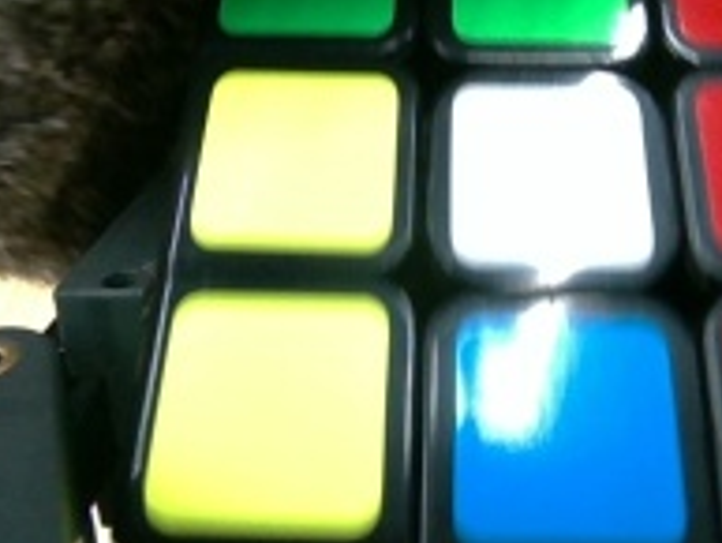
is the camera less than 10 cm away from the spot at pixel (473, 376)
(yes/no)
yes
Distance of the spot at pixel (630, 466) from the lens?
about 6.2 cm
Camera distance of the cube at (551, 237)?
about 6.9 cm
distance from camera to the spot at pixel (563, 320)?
about 6.7 cm
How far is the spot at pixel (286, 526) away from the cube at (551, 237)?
about 3.2 cm
